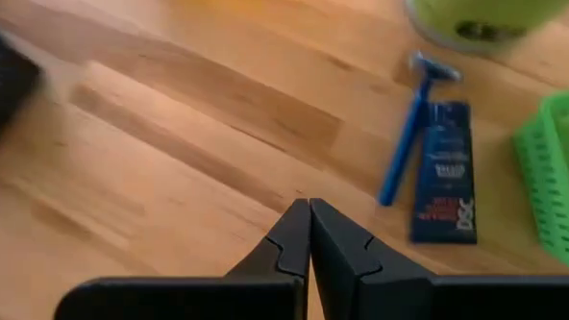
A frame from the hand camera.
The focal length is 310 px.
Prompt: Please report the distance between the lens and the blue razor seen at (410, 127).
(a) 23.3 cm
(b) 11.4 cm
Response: a

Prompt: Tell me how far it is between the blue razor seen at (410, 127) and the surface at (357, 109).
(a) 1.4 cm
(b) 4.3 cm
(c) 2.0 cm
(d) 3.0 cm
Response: b

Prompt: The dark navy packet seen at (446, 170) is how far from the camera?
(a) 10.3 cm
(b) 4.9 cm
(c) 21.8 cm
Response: c

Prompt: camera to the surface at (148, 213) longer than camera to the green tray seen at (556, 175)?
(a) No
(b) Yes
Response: b

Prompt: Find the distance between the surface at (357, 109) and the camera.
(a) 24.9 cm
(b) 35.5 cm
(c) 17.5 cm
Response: a

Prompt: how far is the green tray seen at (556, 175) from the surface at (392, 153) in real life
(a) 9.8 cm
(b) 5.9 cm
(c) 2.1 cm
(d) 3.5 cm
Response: a

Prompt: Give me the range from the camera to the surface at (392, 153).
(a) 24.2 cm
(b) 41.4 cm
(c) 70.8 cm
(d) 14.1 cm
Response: a

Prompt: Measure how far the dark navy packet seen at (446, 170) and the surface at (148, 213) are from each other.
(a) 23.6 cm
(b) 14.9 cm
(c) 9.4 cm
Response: a

